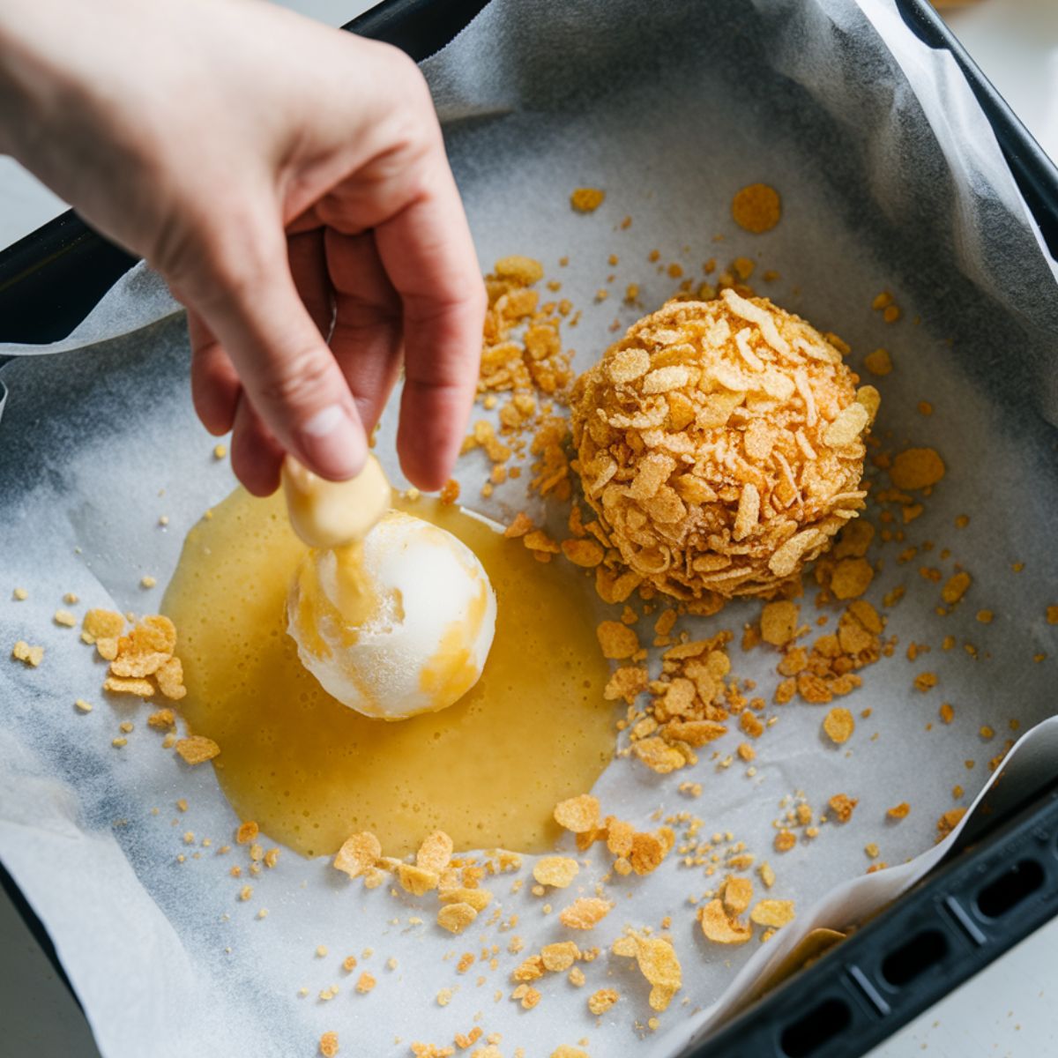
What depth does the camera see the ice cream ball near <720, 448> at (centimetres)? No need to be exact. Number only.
43

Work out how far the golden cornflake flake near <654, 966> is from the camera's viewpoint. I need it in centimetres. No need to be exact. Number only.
46

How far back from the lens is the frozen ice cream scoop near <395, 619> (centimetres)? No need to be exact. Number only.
45

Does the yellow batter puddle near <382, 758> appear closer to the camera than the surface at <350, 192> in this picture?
No

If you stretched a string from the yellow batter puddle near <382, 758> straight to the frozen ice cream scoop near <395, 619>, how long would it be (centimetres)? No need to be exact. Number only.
5

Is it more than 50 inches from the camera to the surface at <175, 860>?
No

